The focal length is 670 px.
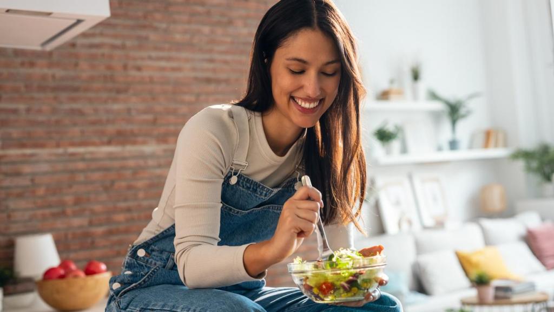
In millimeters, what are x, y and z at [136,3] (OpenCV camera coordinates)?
(-976, -1054, 4621)

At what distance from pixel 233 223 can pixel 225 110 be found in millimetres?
288

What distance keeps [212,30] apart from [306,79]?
138 inches

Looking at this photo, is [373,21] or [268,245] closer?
[268,245]

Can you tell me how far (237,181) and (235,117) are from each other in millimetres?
156

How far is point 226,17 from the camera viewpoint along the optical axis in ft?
16.6

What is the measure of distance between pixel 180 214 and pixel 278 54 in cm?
47

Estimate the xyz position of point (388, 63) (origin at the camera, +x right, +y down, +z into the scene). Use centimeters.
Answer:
(105, -87, 627)

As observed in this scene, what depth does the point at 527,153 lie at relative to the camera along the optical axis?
660 cm

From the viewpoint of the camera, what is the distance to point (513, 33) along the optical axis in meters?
7.09

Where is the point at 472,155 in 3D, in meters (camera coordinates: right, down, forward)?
(1.91, -0.01, 6.54)

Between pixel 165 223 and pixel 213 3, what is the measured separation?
11.8 ft

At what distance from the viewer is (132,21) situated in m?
4.60

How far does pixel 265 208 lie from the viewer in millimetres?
1717

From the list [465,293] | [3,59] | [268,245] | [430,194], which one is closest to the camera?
[268,245]

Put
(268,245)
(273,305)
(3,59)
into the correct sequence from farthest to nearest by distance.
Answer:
(3,59) → (273,305) → (268,245)

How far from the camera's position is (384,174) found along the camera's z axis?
20.1 ft

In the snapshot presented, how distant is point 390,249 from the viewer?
538 centimetres

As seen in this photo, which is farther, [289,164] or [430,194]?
[430,194]

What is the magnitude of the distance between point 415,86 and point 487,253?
1668 millimetres

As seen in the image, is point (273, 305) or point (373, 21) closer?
point (273, 305)

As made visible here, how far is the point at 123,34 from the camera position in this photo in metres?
4.55

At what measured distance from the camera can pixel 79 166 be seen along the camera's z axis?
435cm
